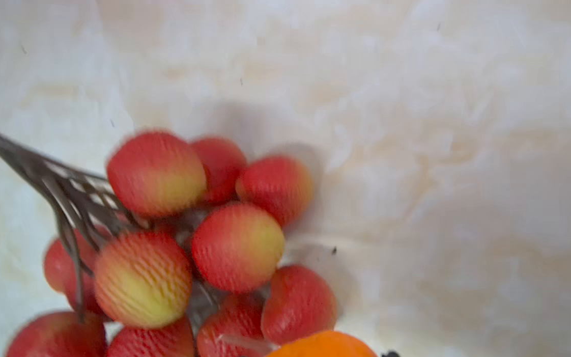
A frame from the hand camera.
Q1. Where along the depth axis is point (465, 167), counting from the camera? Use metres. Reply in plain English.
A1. The distance from the camera to point (465, 167) is 0.171 metres.

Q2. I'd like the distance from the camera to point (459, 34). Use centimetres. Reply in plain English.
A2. From the viewpoint of this photo, point (459, 34) is 17.9 centimetres away.

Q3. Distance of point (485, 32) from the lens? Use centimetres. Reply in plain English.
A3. Point (485, 32) sits 17.4 centimetres from the camera.

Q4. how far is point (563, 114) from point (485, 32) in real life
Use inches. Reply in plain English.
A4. Point (485, 32) and point (563, 114) sit about 2.2 inches from each other.

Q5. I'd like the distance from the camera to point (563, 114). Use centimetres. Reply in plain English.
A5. From the lens, point (563, 114) is about 15.9 centimetres away.

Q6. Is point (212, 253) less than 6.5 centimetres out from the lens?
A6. No

